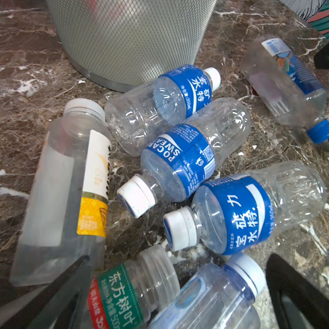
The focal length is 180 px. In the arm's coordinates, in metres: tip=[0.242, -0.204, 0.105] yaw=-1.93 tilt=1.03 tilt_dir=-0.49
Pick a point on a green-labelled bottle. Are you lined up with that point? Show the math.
Green-labelled bottle: pixel (130, 293)
Where the gripper would land if it went straight down: (162, 269)
Error right in the picture ≈ -0.021 m
Error up in the picture ≈ -0.013 m
Picture right, in the arm's axes = (cos(yaw), sin(yaw)) = (cos(-1.93), sin(-1.93)) = (-0.352, -0.936)
Picture up, in the arm's axes = (-sin(yaw), cos(yaw)) = (0.936, -0.352)
Move = error right · picture right + error up · picture up = -0.021 · (-0.352, -0.936) + (-0.013) · (0.936, -0.352) = (-0.005, 0.024) m
Target = tip + move = (0.242, -0.204) + (-0.005, 0.024) = (0.237, -0.180) m
Distance to move = √((-0.005)² + 0.024²) = 0.025 m
Lined up (within 0.02 m)? 0.025 ≥ 0.02, so no
